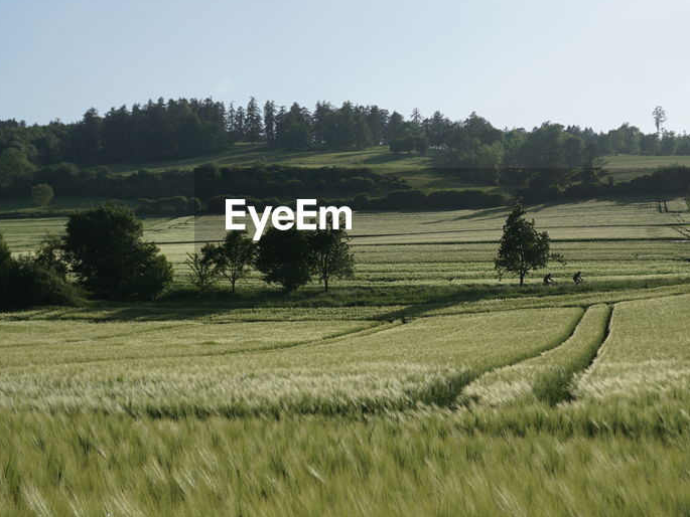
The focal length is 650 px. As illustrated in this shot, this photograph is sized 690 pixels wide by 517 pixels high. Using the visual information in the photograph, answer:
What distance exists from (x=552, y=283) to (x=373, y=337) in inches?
1183

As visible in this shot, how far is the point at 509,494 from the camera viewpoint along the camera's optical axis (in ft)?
10.5

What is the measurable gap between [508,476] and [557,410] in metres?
4.17

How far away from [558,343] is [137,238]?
1960 inches

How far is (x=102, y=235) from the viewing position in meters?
64.2

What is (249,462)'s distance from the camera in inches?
193

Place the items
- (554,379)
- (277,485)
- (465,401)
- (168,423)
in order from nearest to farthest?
1. (277,485)
2. (168,423)
3. (465,401)
4. (554,379)

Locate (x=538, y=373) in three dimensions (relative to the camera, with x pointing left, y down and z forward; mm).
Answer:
(-3752, 2221, 12564)

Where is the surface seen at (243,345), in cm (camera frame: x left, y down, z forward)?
(443, 382, 2963)

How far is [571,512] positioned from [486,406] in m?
5.66

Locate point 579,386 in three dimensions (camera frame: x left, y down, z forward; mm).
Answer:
(-3717, 2022, 10238)

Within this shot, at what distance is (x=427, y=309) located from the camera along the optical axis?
159 feet

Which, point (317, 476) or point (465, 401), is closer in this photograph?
point (317, 476)

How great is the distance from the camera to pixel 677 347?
1950 centimetres

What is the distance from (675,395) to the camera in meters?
8.21

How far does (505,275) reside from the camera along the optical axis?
65.8m

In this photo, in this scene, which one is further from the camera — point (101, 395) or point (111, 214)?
point (111, 214)

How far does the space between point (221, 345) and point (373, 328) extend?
40.7 feet

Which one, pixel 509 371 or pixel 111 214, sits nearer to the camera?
pixel 509 371

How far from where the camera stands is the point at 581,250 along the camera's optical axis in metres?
75.2

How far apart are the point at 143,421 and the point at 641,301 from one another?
41.3m

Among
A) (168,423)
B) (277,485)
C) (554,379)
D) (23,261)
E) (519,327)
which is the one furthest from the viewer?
(23,261)

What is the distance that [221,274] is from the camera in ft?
221
